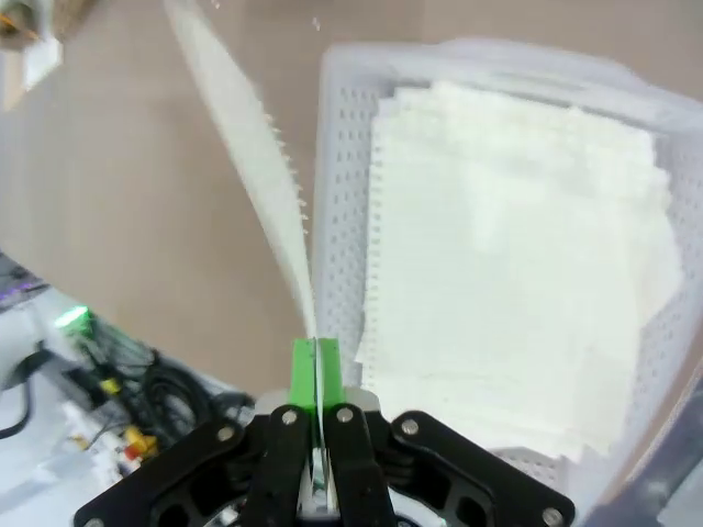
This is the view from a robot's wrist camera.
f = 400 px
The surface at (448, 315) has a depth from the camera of 25.4 centimeters.
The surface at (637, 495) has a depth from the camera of 116.1 centimeters.
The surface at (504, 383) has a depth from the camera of 25.8 centimeters.
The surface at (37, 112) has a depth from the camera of 42.7 centimeters.
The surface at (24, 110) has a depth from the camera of 44.6 centimeters.
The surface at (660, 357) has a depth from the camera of 18.0 centimeters.
